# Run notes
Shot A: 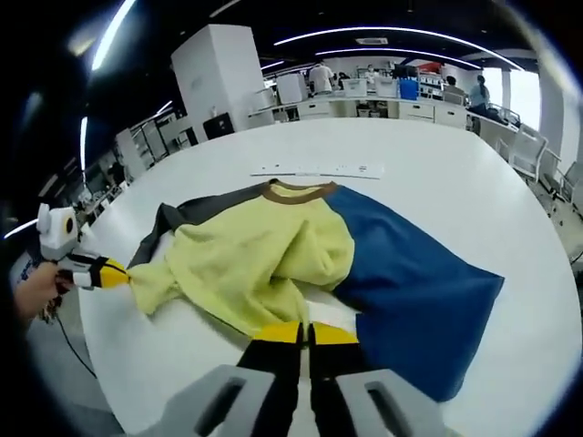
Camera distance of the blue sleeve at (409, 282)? 16.3 centimeters
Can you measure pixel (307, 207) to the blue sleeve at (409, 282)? 17.5 centimeters
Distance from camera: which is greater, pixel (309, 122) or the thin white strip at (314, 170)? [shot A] pixel (309, 122)
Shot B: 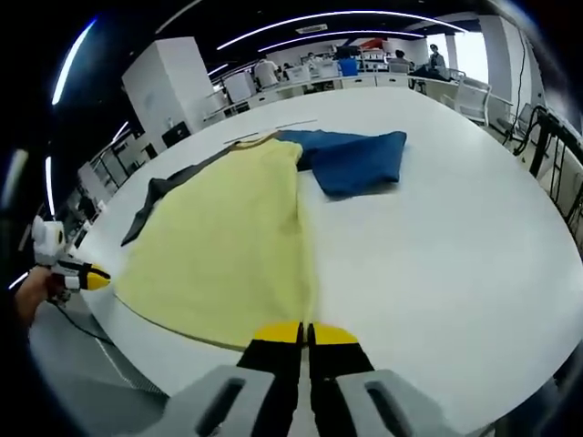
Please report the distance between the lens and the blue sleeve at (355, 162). 22.1 centimeters
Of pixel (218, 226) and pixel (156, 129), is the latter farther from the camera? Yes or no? yes
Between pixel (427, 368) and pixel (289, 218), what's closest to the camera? pixel (427, 368)
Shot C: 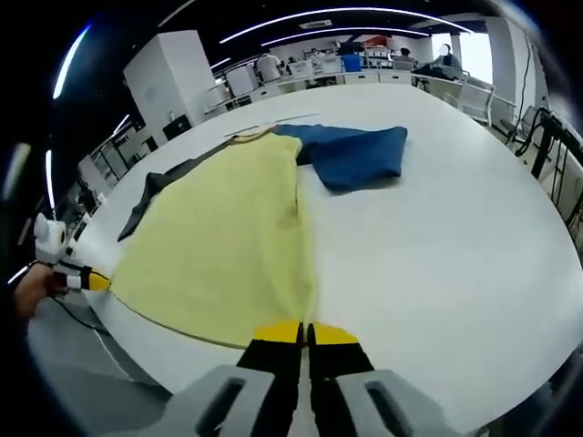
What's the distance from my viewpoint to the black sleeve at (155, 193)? 36.5 centimeters
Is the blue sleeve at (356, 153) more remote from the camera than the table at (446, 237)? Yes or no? yes
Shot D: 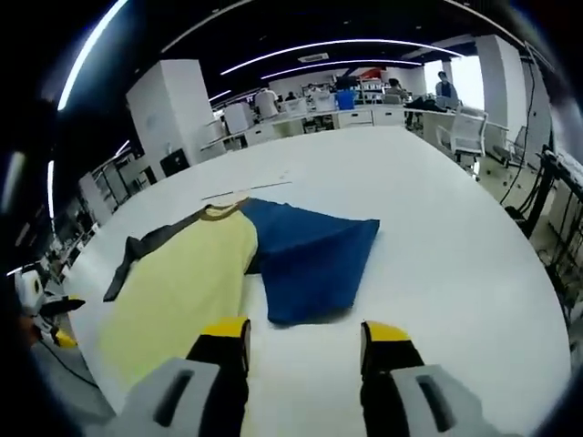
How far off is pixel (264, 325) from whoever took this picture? 18.1 centimeters
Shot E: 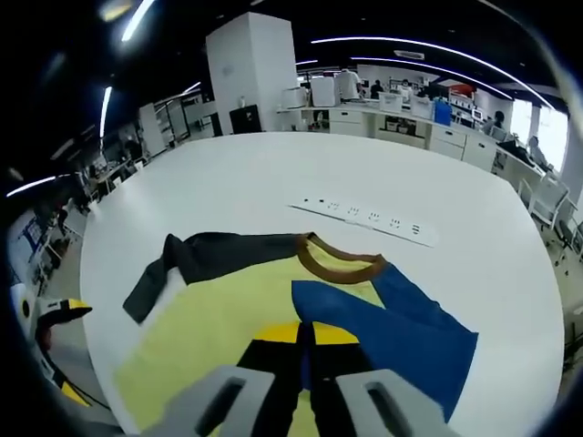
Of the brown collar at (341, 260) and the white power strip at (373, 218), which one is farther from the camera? the white power strip
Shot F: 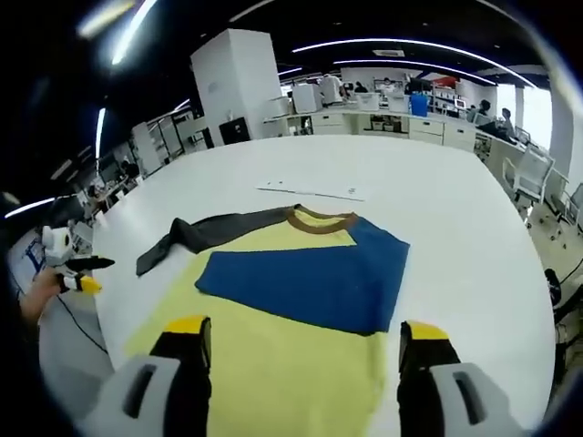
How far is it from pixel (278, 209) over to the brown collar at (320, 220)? 10.3 centimeters
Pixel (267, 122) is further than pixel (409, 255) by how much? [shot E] 211.8 centimeters
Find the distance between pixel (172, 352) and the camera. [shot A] 14.8 centimeters
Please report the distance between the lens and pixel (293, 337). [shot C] 8.1 centimeters
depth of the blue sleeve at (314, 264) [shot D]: 21.0 centimeters
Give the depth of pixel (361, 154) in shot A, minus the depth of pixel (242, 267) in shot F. 11.9 centimeters
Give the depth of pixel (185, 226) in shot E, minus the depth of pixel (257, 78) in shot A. -192.8 centimeters
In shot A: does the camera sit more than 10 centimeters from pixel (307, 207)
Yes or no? yes
